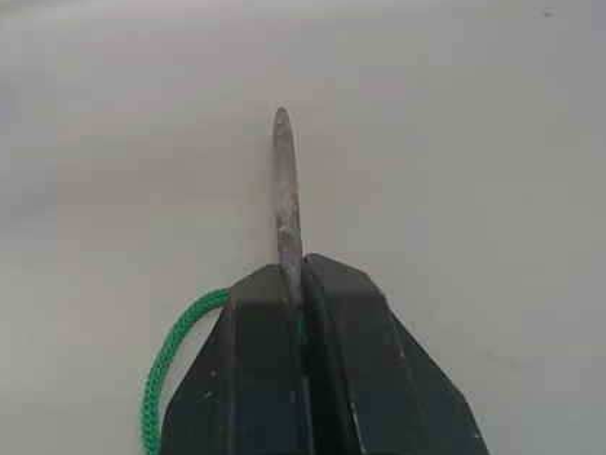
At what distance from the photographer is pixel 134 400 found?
0.09m

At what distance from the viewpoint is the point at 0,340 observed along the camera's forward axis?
101 millimetres

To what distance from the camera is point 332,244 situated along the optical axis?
11.2 centimetres

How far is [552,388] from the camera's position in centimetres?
9.3

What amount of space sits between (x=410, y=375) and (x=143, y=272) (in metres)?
0.06

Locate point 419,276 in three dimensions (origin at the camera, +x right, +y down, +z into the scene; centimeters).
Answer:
(2.1, 0.9, 10.7)

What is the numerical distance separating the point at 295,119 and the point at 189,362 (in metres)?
0.07

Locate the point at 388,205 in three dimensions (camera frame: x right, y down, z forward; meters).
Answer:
(0.017, -0.004, 0.119)

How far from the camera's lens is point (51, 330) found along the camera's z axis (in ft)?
0.34

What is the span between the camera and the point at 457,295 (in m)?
0.10

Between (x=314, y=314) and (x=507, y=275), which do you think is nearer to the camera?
(x=314, y=314)

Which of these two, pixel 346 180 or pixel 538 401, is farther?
pixel 346 180

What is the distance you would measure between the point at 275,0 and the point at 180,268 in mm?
106

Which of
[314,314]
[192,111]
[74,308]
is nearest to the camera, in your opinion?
[314,314]

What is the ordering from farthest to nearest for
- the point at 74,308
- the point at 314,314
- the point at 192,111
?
the point at 192,111 > the point at 74,308 > the point at 314,314

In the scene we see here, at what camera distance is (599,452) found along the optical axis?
0.282ft

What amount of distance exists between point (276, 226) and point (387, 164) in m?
0.03

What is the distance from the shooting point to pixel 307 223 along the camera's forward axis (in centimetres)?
11.6

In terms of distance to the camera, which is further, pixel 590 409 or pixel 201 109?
pixel 201 109

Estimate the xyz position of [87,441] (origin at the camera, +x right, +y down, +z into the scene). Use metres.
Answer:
(-0.034, 0.034, 0.088)

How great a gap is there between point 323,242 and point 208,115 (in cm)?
5.0

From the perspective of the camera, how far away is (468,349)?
9.7 centimetres

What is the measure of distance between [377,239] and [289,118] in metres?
0.04
